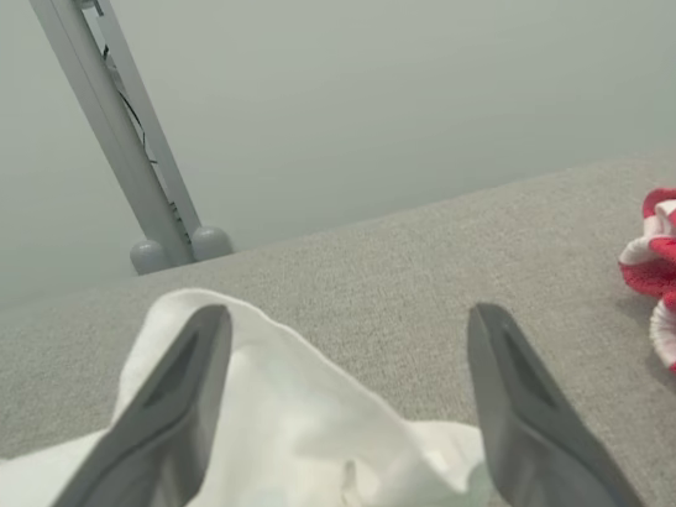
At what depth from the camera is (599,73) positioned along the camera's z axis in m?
0.62

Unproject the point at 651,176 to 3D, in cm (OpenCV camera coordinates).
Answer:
(16.6, -4.1, 32.4)

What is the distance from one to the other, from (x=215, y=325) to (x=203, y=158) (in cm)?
56.6

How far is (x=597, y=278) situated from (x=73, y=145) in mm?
551

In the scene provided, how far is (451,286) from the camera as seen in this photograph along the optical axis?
26.3cm

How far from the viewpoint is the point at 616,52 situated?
610mm

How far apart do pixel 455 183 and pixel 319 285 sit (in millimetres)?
410

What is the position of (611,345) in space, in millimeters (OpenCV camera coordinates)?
(94, 32, 211)

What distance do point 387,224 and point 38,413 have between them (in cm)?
19.8

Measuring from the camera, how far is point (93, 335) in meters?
0.29

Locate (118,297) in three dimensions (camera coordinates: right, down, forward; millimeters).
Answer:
(-121, 24, 331)

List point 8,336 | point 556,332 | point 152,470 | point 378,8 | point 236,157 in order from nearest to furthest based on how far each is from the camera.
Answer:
point 152,470, point 556,332, point 8,336, point 378,8, point 236,157

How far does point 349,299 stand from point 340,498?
145 mm

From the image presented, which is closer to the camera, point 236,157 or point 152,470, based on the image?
point 152,470

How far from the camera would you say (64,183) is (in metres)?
0.65

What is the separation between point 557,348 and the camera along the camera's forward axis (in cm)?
21.5

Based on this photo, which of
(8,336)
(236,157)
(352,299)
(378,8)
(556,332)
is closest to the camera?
(556,332)

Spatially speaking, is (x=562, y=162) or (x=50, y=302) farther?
(x=562, y=162)

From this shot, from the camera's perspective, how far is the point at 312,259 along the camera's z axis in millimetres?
325

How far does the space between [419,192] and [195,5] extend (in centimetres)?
29.3

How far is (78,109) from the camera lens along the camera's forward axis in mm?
609

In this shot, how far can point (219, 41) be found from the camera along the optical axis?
0.58 meters
